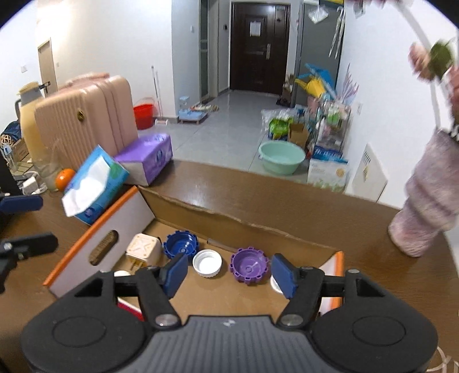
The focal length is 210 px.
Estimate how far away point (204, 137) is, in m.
2.361
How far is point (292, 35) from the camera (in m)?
2.990
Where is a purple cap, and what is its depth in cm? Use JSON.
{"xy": [249, 264], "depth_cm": 28.9}
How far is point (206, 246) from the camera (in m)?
0.330
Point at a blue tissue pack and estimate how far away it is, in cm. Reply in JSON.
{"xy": [95, 186], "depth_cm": 32.8}
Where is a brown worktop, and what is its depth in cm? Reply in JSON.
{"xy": [258, 201], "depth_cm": 41.7}
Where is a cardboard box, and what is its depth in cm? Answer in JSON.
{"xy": [238, 224], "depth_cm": 29.0}
